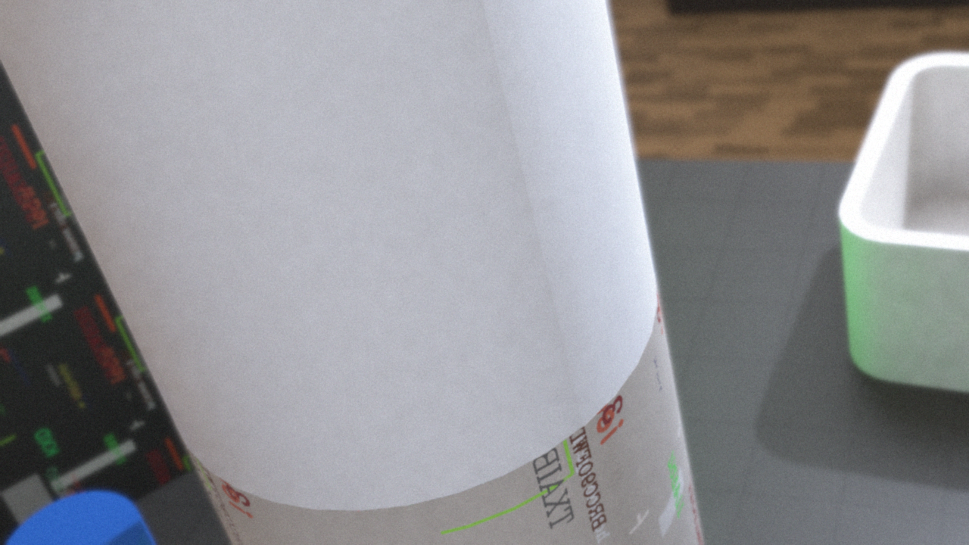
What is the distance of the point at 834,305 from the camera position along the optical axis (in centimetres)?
46.7

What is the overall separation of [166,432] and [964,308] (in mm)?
244

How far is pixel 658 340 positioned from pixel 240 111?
96mm

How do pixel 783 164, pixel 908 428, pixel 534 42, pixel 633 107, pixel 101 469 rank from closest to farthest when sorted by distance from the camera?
pixel 534 42
pixel 908 428
pixel 101 469
pixel 783 164
pixel 633 107

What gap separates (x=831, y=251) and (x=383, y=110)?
1.092ft

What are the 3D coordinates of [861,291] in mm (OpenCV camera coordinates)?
(109, 5, 420)

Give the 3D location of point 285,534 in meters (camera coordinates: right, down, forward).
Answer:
(-0.032, 0.042, 0.233)

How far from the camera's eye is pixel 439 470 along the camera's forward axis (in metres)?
0.22

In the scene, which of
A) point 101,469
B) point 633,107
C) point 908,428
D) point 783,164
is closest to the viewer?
point 908,428

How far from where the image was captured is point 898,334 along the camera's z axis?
1.385 feet

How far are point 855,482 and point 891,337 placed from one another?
0.05m

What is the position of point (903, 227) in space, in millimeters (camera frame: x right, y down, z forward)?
(139, -15, 481)

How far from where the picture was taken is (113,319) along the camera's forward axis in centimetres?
43.0

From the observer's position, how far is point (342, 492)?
221 millimetres

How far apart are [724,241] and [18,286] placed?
23.6cm

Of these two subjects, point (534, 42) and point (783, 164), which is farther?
point (783, 164)

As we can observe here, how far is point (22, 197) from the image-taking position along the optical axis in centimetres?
39.7

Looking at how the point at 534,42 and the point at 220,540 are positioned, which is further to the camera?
the point at 220,540

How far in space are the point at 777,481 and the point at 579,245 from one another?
22.3 cm

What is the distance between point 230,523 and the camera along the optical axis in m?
0.25

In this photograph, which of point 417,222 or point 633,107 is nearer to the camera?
point 417,222

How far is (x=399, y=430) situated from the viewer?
0.21m

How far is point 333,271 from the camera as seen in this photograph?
193mm
